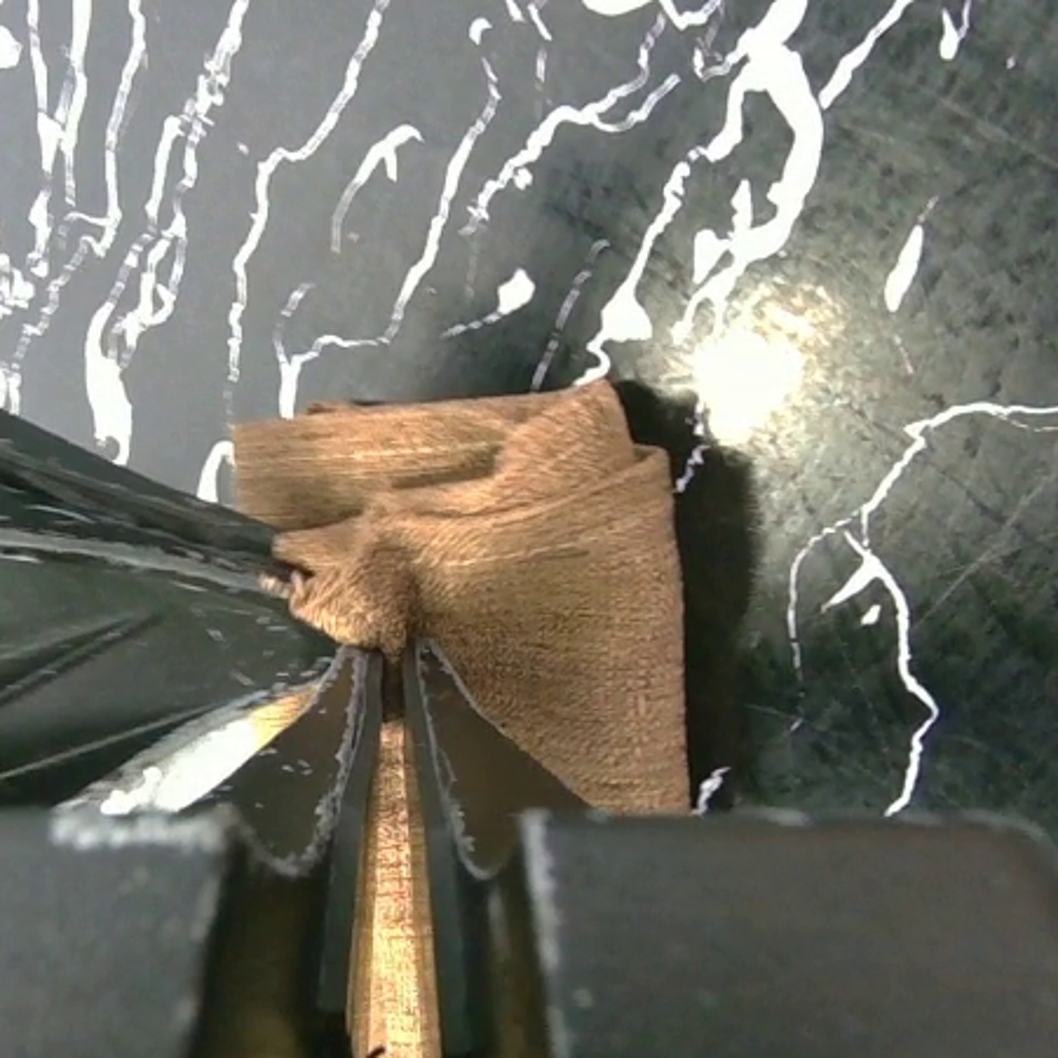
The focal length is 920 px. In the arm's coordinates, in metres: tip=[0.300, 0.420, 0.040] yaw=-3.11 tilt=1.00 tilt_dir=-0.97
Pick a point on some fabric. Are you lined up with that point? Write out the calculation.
Fabric: at (498, 526)
Going straight down, the gripper lands at: (479, 632)
Error right in the picture: about 0.023 m
Error up in the picture: about 0.022 m
Picture right, in the arm's axes = (cos(yaw), sin(yaw)) = (cos(-3.11), sin(-3.11)) = (-1.000, -0.032)
Picture up, in the arm's axes = (-sin(yaw), cos(yaw)) = (0.032, -1.000)
Move = error right * picture right + error up * picture up = 0.023 * (-1.000, -0.032) + 0.022 * (0.032, -1.000) = (-0.022, -0.023) m
Target = tip + move = (0.300, 0.420) + (-0.022, -0.023) = (0.278, 0.397) m
Length of the move = sqrt((-0.022)^2 + (-0.023)^2) = 0.032 m
Lined up (within 0.02 m)? 0.032 >= 0.02, so no
